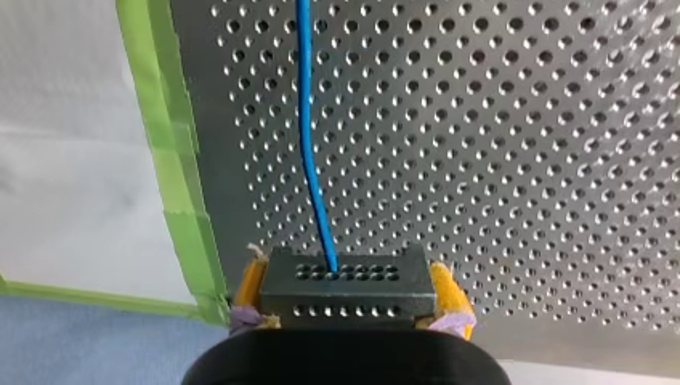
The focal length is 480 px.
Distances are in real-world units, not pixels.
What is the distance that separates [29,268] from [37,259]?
0.082 feet

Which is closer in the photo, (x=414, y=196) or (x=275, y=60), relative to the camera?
(x=275, y=60)

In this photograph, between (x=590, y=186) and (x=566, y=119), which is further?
(x=590, y=186)

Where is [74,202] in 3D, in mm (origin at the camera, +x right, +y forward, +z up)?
(-253, 460, 3)

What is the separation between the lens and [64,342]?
638 millimetres

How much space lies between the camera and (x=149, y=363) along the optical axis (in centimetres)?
64.7

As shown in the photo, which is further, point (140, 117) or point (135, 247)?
point (135, 247)

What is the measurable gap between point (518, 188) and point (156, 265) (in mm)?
350

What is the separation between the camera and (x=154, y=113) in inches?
14.80

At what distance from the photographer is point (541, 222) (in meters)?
0.37

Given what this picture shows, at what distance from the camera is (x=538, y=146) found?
0.33m

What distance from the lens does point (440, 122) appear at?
0.34 metres

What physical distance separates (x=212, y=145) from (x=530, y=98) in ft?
0.78

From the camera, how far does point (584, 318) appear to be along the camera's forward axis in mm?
421

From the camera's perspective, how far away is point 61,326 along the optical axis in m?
0.63

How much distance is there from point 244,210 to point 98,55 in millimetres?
161

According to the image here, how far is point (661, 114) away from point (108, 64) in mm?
383

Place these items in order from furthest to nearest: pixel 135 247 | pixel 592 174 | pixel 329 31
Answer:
pixel 135 247, pixel 592 174, pixel 329 31

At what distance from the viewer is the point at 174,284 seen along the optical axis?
501mm

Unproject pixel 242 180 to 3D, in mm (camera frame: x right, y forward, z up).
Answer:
(-82, 399, 21)

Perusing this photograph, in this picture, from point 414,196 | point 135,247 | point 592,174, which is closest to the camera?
point 592,174

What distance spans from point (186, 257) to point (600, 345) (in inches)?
15.31

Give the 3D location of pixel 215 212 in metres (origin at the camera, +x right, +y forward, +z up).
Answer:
(-0.111, 0.425, -0.006)
